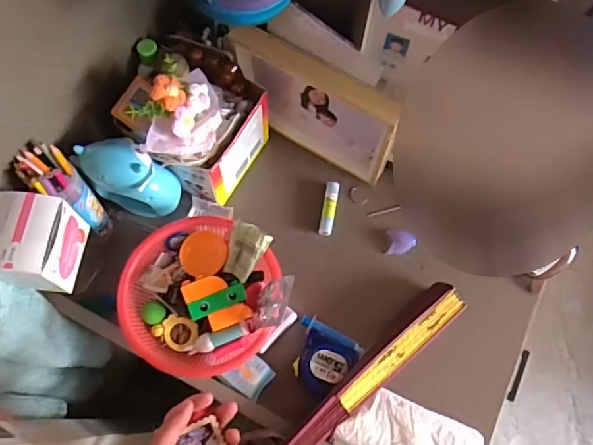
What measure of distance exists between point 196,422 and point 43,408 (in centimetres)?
24.5

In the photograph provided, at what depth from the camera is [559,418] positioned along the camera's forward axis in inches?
45.52

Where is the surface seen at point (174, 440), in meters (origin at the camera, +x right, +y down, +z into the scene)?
(-0.101, 0.179, 0.420)

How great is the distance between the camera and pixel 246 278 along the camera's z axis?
56.8cm

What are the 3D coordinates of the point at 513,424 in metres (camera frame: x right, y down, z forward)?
(0.484, 0.452, 1.137)

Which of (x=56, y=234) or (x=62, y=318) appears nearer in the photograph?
(x=56, y=234)

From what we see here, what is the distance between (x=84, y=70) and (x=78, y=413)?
2.764 ft

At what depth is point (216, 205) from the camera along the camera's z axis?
25.72 inches

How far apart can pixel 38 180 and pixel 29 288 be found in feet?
0.47

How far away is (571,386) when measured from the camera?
3.881 ft

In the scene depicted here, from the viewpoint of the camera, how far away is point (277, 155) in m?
0.70

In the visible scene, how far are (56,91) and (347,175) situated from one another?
1.189 feet

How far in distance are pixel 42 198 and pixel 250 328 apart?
0.836 feet

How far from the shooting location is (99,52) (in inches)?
21.42

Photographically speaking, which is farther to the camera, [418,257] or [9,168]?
[418,257]

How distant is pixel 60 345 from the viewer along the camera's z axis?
1.926ft

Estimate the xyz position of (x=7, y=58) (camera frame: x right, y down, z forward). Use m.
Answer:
(-0.254, -0.144, 0.449)

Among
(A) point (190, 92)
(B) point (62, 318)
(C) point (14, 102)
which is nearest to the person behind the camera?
(C) point (14, 102)

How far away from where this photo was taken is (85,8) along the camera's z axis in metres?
0.50

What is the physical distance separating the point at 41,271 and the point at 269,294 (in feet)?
0.75

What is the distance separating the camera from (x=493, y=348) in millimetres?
606

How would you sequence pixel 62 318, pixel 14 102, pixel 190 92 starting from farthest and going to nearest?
pixel 62 318
pixel 190 92
pixel 14 102

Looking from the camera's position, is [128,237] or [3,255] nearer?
[3,255]
